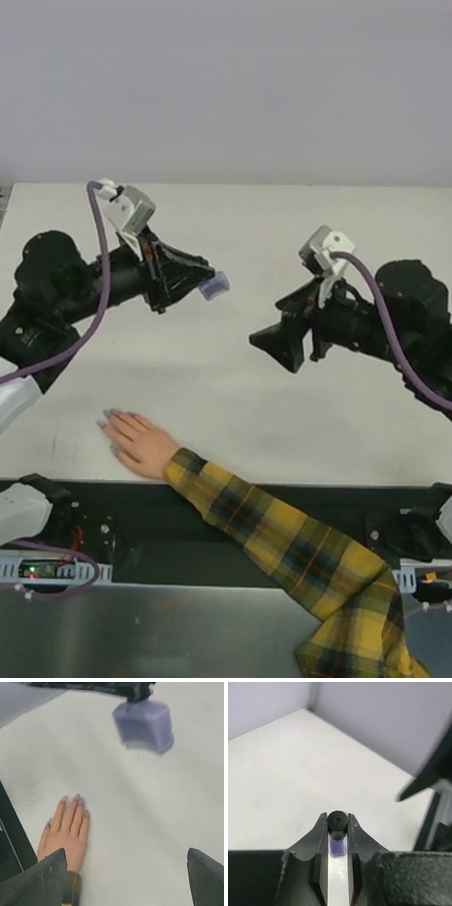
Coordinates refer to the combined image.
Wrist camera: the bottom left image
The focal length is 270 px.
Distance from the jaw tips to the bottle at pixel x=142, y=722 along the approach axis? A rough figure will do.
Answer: 0.08 m.
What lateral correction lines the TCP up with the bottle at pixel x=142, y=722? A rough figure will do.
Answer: Right by 0.01 m.
